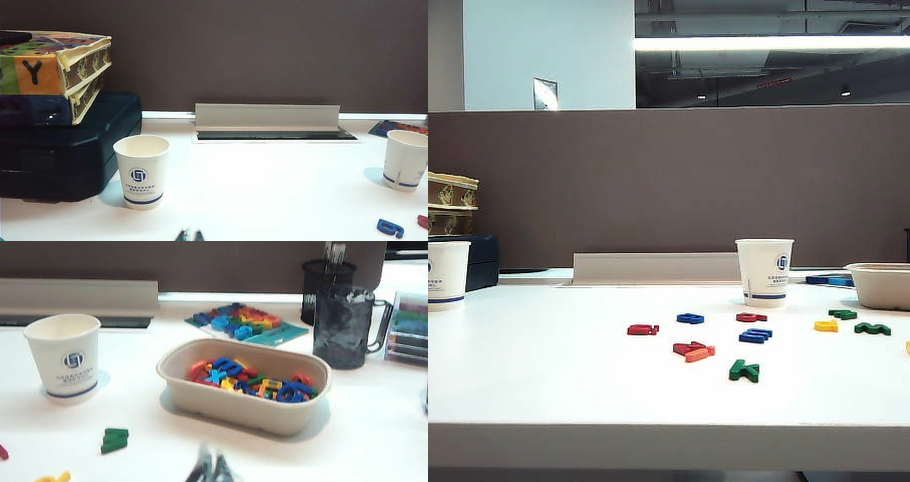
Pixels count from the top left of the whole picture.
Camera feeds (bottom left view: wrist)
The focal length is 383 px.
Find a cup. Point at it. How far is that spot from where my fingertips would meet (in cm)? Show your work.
Where the fingertips would meet: pixel (211, 462), depth ≈ 9.6 cm
Cup: pixel (64, 357), depth ≈ 40.1 cm
Forward = object depth - fingertip depth = 40.1 - 9.6 = 30.5 cm
Right of the fingertips ≈ -18.2 cm
Down from the fingertips ≈ 0.9 cm
Straight-line distance = √(forward² + right² + down²) = √(30.5² + (-18.2)² + 0.9²) = 35.5 cm
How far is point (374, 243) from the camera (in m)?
0.704
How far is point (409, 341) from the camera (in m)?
0.519
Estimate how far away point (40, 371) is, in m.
0.411
